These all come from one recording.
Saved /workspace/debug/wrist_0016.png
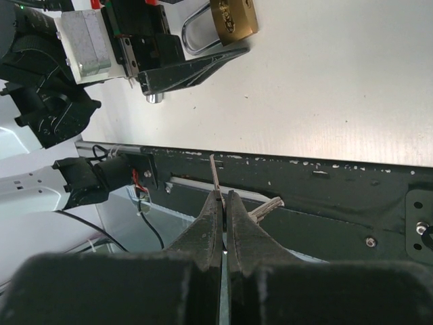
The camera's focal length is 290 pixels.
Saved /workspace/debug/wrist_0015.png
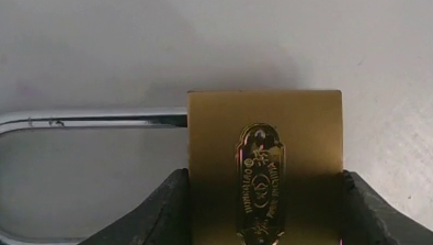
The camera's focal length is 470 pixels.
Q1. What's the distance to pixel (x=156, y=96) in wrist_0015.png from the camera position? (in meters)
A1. about 0.153 m

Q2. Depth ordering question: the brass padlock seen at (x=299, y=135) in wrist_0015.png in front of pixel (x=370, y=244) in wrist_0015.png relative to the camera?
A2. no

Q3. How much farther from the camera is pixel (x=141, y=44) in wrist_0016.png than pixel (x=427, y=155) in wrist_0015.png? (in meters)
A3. 0.117 m

